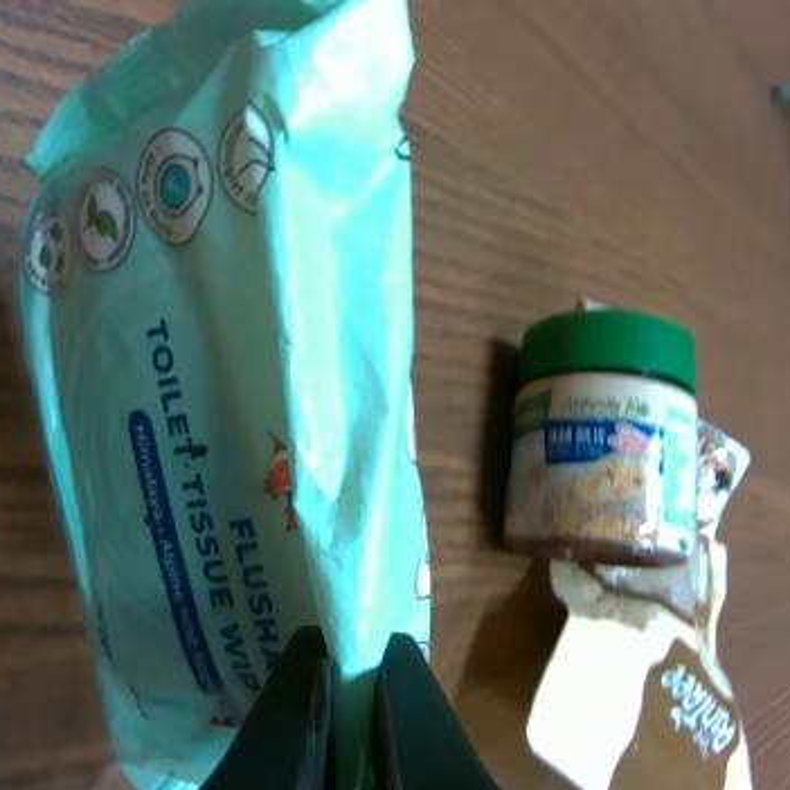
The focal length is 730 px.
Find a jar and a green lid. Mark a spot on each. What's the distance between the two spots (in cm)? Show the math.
Jar: at (604, 424), depth: about 25.4 cm
Green lid: at (604, 338), depth: about 26.3 cm
Offset across the image: about 3.1 cm
Depth offset = 26.3 - 25.4 = 0.9 cm
Total distance = sqrt(offset across the image^2 + depth offset^2) = sqrt(3.1^2 + 0.9^2) = 3.2 cm
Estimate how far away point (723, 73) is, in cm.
62.0
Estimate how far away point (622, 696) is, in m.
0.253
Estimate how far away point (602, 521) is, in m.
0.247
